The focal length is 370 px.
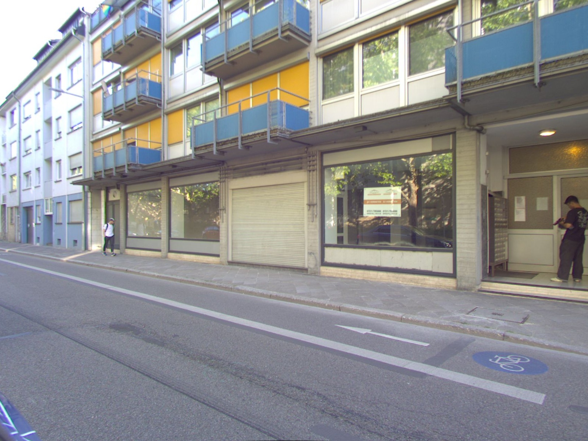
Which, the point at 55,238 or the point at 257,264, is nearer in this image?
the point at 257,264

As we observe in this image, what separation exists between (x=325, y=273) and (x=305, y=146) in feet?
11.5

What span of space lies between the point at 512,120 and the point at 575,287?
3.41m

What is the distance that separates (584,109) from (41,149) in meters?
31.5

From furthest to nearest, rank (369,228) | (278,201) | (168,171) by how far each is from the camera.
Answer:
(369,228), (168,171), (278,201)

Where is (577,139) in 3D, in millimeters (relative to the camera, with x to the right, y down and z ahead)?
(6453, -1792, 8437)

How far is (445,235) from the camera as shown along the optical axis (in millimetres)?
21544

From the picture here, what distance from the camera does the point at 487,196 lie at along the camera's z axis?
7935 mm

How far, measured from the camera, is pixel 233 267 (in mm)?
12323

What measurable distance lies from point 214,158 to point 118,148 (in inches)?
359

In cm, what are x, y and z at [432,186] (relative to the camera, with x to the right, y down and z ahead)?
(610, -143, 1621)

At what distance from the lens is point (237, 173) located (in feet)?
40.8

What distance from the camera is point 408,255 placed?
8.56m

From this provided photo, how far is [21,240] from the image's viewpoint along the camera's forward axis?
101 ft

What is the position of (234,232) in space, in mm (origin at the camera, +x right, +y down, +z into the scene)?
(-2057, 415, 12543)

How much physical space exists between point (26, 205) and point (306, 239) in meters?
29.7

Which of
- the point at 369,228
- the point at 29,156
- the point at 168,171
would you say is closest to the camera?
the point at 168,171

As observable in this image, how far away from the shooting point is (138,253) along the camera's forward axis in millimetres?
17018

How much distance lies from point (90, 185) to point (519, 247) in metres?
19.6

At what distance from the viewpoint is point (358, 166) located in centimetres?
992

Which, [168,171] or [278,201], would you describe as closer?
[278,201]

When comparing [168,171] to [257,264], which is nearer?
[257,264]

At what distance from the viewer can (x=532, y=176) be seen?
9.00 metres
